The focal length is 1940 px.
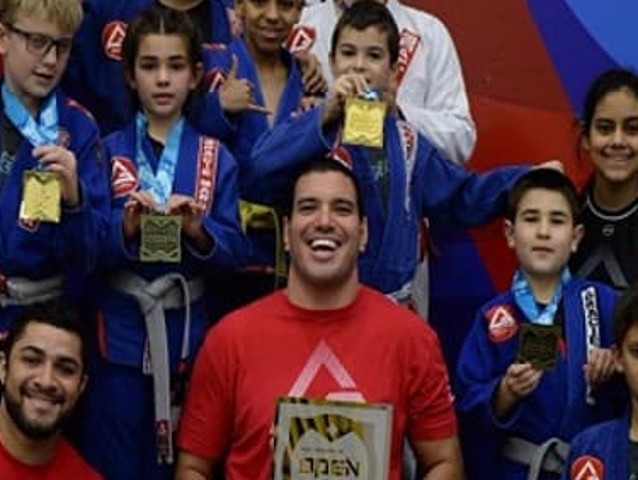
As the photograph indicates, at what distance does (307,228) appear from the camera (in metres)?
5.28

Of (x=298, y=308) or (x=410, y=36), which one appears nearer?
(x=298, y=308)

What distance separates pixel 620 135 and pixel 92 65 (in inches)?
67.1

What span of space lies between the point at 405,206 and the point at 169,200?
721 millimetres

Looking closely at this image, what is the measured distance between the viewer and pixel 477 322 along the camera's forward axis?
5824 millimetres

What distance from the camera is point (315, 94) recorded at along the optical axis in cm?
621

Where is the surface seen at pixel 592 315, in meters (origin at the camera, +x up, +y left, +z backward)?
(-0.22, -0.81, -5.70)

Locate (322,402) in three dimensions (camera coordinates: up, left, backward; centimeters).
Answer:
(-41, -1, -489)

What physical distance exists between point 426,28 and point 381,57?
32.0 inches

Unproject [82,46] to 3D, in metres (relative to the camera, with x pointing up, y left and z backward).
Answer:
(0.62, 0.76, -6.25)

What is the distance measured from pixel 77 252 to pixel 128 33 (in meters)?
0.77

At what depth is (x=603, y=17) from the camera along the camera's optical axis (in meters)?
7.06

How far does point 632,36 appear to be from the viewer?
707cm

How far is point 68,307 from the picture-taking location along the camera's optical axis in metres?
5.59

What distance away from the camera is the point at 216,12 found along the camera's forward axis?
6384 millimetres

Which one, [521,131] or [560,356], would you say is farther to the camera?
[521,131]

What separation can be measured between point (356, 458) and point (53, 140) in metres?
1.35

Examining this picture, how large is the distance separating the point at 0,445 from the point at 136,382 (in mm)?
550

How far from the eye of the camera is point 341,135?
554 centimetres

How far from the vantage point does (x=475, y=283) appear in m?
6.89
